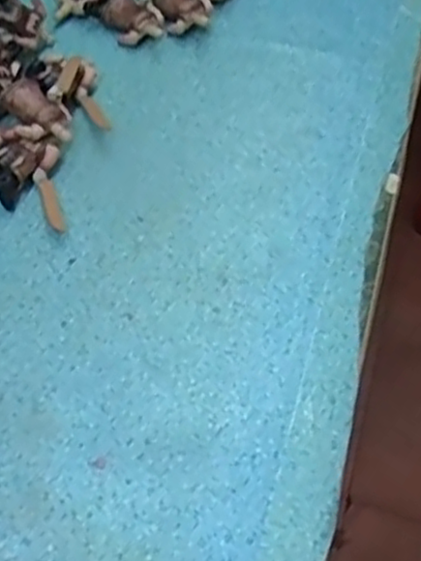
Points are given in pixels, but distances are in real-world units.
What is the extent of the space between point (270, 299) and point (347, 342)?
0.05 meters

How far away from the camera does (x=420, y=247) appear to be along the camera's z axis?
1.26 m

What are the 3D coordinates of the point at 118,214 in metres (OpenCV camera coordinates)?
(-0.054, -0.039, 0.422)

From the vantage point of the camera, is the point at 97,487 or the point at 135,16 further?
the point at 135,16

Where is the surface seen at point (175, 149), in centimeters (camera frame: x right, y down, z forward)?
(-2.2, -8.2, 45.0)

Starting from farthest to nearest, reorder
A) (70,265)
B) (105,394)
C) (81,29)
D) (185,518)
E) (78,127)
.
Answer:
(81,29) → (78,127) → (70,265) → (105,394) → (185,518)

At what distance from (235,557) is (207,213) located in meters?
0.19

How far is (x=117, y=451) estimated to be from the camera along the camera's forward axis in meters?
0.34

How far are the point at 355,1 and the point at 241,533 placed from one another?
1.292 feet

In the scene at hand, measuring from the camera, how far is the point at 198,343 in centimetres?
37.5

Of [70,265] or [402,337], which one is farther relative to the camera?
[402,337]

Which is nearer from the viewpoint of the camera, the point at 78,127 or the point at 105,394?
the point at 105,394

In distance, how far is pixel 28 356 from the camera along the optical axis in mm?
370

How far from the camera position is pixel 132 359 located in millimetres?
371

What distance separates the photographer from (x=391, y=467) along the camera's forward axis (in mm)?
1070

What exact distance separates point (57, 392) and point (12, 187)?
130 mm

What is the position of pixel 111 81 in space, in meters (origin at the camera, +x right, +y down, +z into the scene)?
(-0.067, -0.135, 0.484)

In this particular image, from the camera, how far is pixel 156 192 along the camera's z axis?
0.43m

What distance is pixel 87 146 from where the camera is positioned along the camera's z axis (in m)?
0.45

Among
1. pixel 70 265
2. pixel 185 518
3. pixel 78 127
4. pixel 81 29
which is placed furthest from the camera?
pixel 81 29

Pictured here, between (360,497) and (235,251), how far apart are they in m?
0.75

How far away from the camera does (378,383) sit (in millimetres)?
1122

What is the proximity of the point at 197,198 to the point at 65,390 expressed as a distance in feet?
0.46
